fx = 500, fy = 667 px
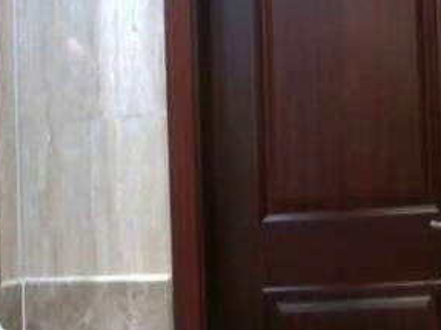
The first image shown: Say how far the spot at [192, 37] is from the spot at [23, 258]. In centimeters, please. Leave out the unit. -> 56.7
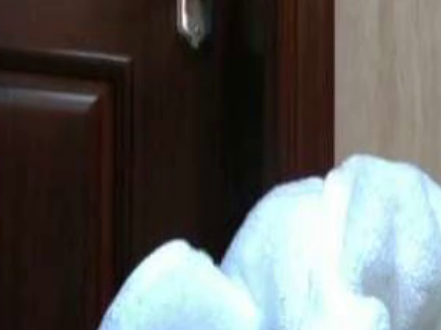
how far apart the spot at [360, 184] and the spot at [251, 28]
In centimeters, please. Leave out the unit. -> 39.9
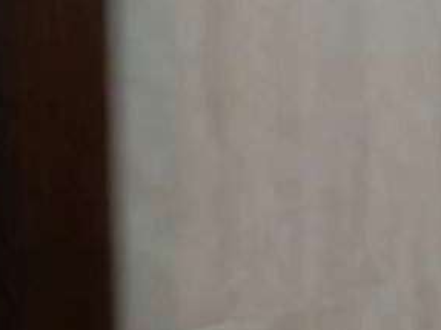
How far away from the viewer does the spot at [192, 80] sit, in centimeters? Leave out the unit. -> 40.0
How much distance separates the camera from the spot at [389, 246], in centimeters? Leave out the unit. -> 51.1
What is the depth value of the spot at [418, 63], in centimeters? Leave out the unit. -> 54.2
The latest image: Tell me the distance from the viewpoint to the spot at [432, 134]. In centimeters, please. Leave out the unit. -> 55.2
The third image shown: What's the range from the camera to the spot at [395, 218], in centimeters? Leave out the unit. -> 51.8
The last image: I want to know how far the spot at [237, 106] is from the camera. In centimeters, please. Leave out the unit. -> 41.9
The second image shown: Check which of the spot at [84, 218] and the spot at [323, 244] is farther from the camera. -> spot at [84, 218]
